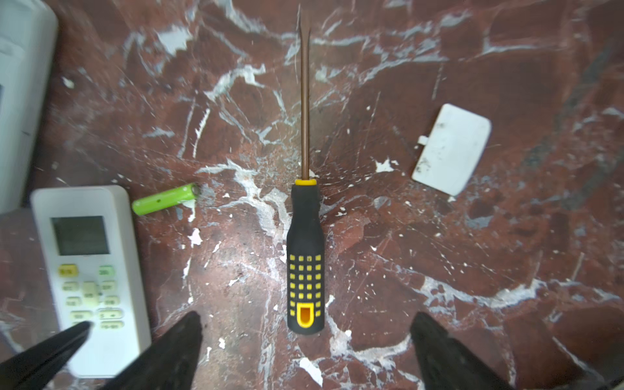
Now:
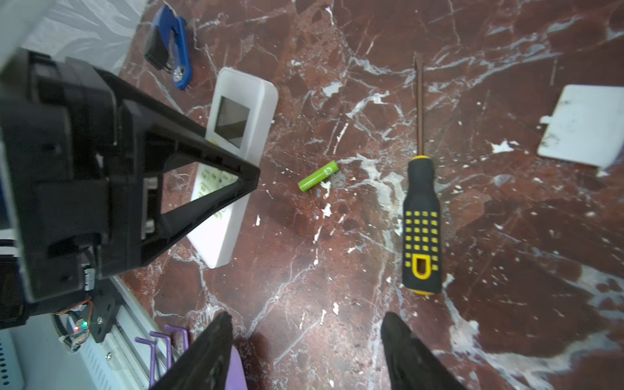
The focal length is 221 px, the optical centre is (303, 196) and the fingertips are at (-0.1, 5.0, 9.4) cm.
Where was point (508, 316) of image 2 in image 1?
[373, 322]
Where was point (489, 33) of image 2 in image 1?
[387, 5]
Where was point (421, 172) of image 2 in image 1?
[305, 205]
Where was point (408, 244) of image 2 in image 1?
[292, 292]
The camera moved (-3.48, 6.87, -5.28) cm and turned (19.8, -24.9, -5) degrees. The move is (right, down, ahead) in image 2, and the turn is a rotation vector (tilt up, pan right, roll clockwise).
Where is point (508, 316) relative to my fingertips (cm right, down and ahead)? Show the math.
Same point in image 1: (373, 322)
Lens distortion: small
With the camera's turn undone = (373, 322) rotated by (-19.8, 24.9, 5) degrees = (547, 559)
Shift in y = 559 - 316 = 243 px
Pixels from centre = 559 - 196 = 363 px
Depth = (focal length · move down - pixels from centre · move ahead) / shift = (221 · 6.87 - 363 · (-5.28)) / 243 = (1518.27 - (-1916.64)) / 243 = 3434.91 / 243 = 14.1 cm
Right of the camera ≈ 13.2 cm
Down from the camera ≈ 7.1 cm
Offset = (right, down, depth) - fingertips = (13.2, 7.1, 14.1) - (-0.1, 5.0, 9.4) = (13.3, 2.1, 4.7) cm
Would the fingertips close on that exact spot? no
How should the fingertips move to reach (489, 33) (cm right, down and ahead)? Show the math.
Same point in image 1: (387, 5)
Lens distortion: small
With the camera's turn undone = (387, 5) rotated by (-19.8, 24.9, 5) degrees = (506, 89)
Shift in y = 89 - 33 = 56 px
Pixels from centre = 89 - 196 = -107 px
Depth = (focal length · move down - pixels from centre · move ahead) / shift = (221 · 6.87 - (-107) · (-5.28)) / 56 = (1518.27 - 564.96) / 56 = 953.31 / 56 = 17.0 cm
Right of the camera ≈ 14.3 cm
Down from the camera ≈ -11.8 cm
Offset = (right, down, depth) - fingertips = (14.3, -11.8, 17.0) - (-0.1, 5.0, 9.4) = (14.4, -16.8, 7.6) cm
Would the fingertips close on that exact spot? no
